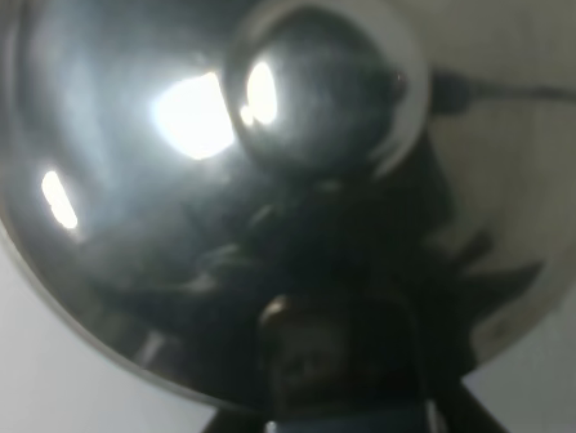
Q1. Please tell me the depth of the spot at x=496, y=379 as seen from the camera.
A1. About 19.9 centimeters

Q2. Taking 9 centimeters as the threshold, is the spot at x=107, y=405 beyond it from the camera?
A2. Yes

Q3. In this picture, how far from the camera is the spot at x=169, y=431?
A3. About 20.0 centimeters

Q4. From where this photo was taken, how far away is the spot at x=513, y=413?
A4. About 20.0 centimeters

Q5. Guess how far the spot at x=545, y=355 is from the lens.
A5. About 19.9 centimeters

